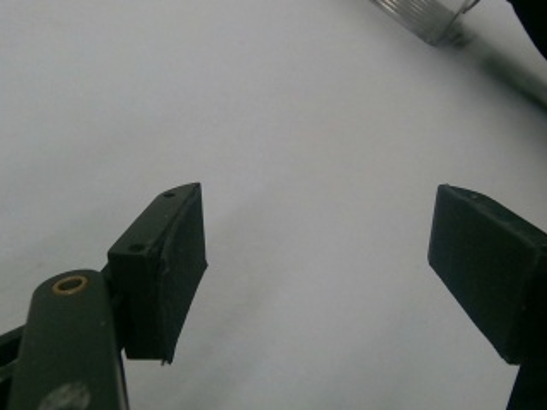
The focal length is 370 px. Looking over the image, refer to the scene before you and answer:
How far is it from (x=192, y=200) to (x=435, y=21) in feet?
1.15

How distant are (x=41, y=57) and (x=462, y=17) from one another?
0.40 metres

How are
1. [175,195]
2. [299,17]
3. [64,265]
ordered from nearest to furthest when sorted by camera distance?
[175,195] → [64,265] → [299,17]

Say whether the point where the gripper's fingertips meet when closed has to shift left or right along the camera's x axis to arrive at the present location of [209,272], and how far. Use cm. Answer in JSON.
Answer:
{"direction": "left", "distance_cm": 4.0}

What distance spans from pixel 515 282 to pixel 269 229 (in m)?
0.12

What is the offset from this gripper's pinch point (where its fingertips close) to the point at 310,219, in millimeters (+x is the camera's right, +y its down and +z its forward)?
(7, 6, 84)

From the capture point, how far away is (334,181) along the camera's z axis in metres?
0.21

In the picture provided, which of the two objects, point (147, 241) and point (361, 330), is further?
point (361, 330)

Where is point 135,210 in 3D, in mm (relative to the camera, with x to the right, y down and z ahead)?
(-62, 3, 168)

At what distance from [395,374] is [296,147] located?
0.427ft

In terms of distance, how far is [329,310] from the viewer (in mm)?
171

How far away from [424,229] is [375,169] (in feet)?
0.15

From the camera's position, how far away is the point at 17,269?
0.14 m

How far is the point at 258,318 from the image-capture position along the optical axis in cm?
15.9

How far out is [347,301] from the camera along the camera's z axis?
0.18m

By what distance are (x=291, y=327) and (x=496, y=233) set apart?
10.3cm

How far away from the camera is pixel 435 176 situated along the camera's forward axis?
24.5 centimetres

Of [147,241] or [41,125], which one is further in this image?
[41,125]

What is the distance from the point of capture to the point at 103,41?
0.22 meters

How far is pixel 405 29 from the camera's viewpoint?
1.118 ft

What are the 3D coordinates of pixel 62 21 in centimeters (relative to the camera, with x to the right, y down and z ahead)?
(-12.3, -10.7, 21.6)

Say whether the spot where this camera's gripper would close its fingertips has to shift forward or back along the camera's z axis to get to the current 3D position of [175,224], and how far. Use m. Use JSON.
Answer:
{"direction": "back", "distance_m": 0.029}

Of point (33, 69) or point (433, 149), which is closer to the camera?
point (33, 69)

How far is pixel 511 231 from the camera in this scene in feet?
0.25

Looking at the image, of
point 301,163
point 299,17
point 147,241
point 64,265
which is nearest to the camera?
point 147,241

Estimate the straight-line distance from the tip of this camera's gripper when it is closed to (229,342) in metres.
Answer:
0.07

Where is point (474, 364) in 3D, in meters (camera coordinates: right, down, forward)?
(0.099, 0.079, 0.179)
